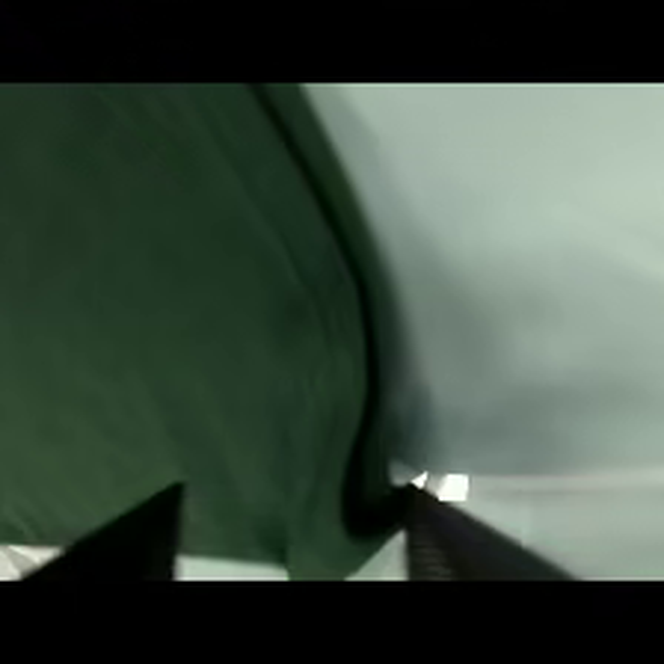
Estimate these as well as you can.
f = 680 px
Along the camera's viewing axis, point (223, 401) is twenty-one centimetres out.
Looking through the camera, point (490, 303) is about fifteen centimetres away.
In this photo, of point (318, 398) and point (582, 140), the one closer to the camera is point (582, 140).
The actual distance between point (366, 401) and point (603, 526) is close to six centimetres.
